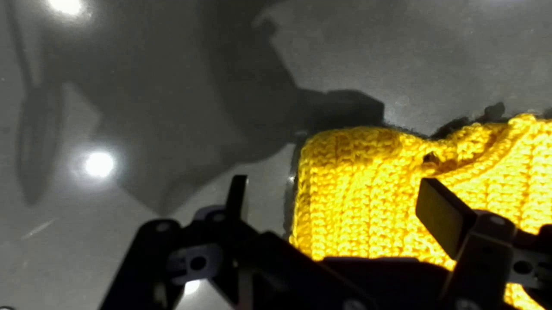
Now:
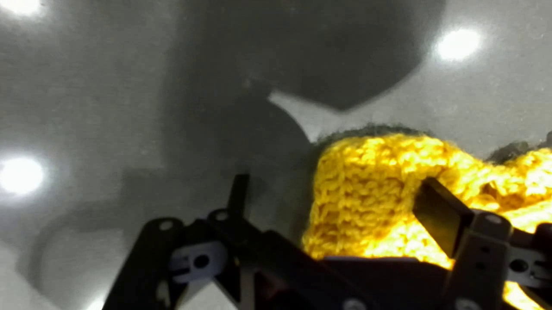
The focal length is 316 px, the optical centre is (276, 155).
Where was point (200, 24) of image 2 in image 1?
[210, 68]
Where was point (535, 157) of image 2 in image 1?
[466, 131]
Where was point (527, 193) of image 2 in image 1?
[458, 159]
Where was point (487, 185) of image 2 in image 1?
[428, 155]
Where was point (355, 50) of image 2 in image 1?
[321, 67]
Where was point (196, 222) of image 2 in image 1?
on the gripper
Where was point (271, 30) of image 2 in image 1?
[258, 64]
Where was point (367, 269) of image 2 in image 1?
on the gripper
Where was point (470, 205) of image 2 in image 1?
[414, 171]
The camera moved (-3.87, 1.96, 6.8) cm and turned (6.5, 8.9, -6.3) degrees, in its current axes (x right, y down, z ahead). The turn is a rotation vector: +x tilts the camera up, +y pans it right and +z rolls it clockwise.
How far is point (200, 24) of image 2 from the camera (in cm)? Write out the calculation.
Same point in image 1: (210, 68)
Lens distortion: small
With the camera's turn undone = (210, 68) rotated by (-6.5, -8.9, 6.3) degrees = (168, 93)
Parallax in y = 93 - 24 = 69 px
Pixels from centre = 93 - 155 = -62 px
Depth = (focal length * move down - pixels from centre * move ahead) / parallax = (316 * 1.96 - (-62) * 6.8) / 69 = (619.36 - (-421.6)) / 69 = 1040.96 / 69 = 15.1 cm
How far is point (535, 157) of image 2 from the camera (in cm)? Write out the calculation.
Same point in image 1: (466, 131)
Lens distortion: small
With the camera's turn undone = (466, 131) rotated by (-6.5, -8.9, 6.3) degrees = (404, 184)
Parallax in x = 404 - 535 = -131 px
Pixels from centre = 404 - 276 = 128 px
Depth = (focal length * move right - pixels from centre * move ahead) / parallax = (316 * (-3.87) - 128 * 6.8) / (-131) = (-1222.92 - 870.4) / (-131) = -2093.32 / (-131) = 16.0 cm
